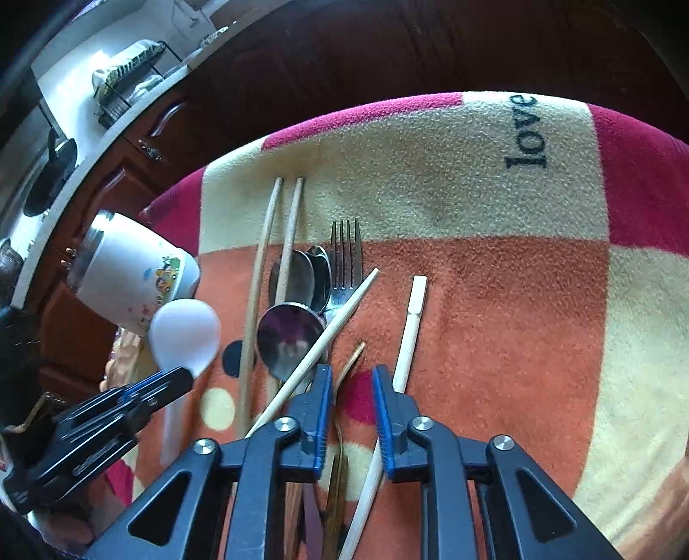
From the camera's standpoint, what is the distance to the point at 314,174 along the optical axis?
173mm

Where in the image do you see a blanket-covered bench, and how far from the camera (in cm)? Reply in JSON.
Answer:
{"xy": [495, 207], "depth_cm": 11.8}

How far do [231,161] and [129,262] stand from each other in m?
0.133

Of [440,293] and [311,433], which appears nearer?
[311,433]

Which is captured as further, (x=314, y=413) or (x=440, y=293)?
(x=440, y=293)

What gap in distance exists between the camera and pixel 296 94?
2.279ft

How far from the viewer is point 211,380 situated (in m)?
0.178

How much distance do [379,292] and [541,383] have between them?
0.323 ft

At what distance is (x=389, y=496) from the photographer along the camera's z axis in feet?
0.332

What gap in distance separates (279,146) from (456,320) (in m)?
0.182

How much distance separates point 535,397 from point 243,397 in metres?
0.157

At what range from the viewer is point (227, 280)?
214mm

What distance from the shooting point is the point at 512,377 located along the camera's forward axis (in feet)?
0.333

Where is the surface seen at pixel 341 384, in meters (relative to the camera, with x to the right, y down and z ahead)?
(-0.003, 0.041, 0.136)

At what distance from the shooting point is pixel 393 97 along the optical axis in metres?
0.639

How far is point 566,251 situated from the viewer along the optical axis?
0.099 m

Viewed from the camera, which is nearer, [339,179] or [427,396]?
[427,396]

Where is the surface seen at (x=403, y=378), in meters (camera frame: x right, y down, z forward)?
(0.027, 0.034, 0.121)

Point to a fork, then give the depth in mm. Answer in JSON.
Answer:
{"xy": [345, 259], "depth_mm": 160}
